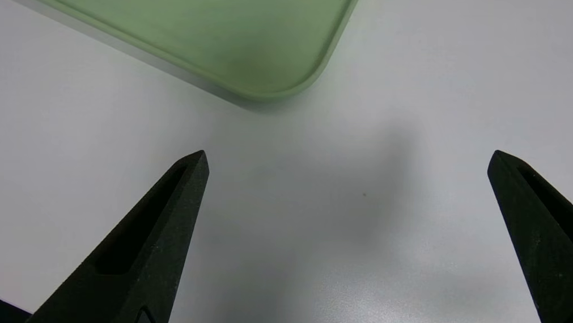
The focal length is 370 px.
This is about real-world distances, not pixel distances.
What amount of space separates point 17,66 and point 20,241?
9.3cm

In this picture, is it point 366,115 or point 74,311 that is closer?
point 74,311

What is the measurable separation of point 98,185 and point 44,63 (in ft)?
0.242

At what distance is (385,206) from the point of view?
193 millimetres

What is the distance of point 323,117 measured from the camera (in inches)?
7.97

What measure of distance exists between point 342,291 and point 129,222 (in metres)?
0.129

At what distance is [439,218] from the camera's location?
0.192 metres

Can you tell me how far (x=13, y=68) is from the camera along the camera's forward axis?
8.22 inches

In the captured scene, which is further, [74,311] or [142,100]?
[142,100]

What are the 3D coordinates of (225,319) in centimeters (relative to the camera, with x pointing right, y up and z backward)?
(-3.1, -8.0, -18.5)

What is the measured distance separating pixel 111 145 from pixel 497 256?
215 mm

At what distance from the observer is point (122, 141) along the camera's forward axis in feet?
0.660

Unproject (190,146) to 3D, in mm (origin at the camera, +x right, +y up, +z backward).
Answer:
(-50, 8, -200)

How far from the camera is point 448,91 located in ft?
0.670

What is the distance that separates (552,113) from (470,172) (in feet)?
0.205

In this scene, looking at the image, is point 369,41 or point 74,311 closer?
point 74,311

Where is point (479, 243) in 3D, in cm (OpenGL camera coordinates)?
(10.5, -4.4, -18.9)

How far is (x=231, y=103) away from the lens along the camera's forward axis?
0.670 ft

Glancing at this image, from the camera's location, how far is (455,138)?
199 mm

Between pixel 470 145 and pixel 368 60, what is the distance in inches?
2.95

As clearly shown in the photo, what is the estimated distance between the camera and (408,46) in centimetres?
20.9
